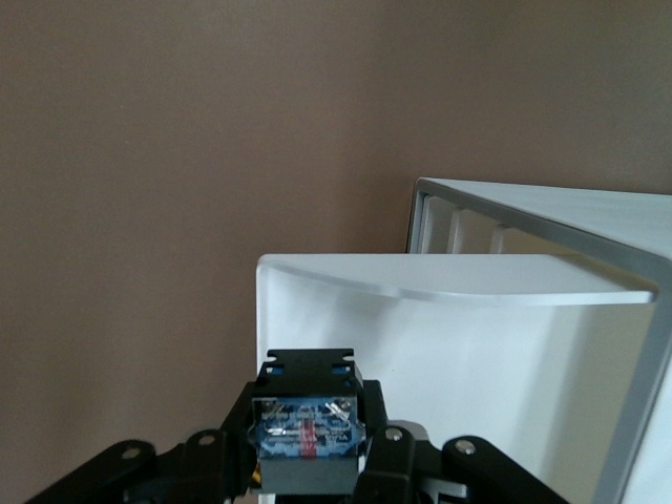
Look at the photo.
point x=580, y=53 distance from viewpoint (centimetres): 40.0
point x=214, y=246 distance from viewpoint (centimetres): 39.6
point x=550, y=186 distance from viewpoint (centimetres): 44.0
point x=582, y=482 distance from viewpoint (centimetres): 21.4
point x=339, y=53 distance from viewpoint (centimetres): 36.2
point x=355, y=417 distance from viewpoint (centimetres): 12.6
